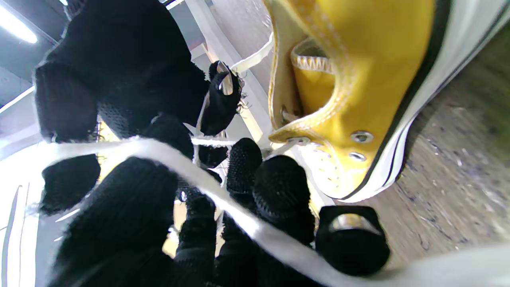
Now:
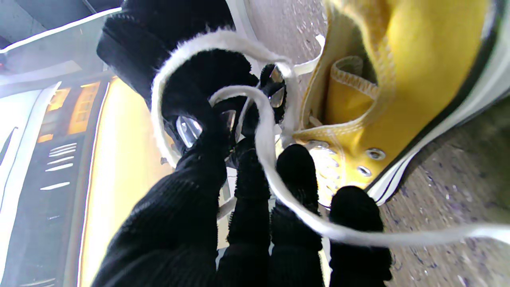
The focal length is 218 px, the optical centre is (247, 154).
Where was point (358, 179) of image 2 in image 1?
[356, 165]
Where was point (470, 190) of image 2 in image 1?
[483, 150]
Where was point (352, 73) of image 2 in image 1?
[314, 56]
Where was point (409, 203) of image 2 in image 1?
[420, 176]
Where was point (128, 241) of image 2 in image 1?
on the gripper
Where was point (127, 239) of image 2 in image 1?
on the gripper
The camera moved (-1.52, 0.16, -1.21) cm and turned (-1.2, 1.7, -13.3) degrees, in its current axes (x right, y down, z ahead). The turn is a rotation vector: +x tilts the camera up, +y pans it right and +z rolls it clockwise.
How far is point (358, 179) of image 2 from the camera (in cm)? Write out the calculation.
Match in image 1: (356, 165)
Lens distortion: small
Without the rotation = (356, 165) rotated by (1.2, -1.7, 13.3) degrees = (343, 184)
Shift in x = 343 − 358 = -15 px
Pixels from centre = 343 − 247 = 96 px
Depth = (focal length × move right − pixels from centre × move ahead) ÷ shift = (218 × (-1.52) − 96 × (-1.21)) ÷ (-15) = (-331.36 − (-116.16)) ÷ (-15) = -215.2 ÷ (-15) = 14.3 cm
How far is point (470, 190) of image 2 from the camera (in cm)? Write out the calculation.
Match in image 1: (483, 150)
Lens distortion: too large to triangulate
Depth ≈ 10.7 cm
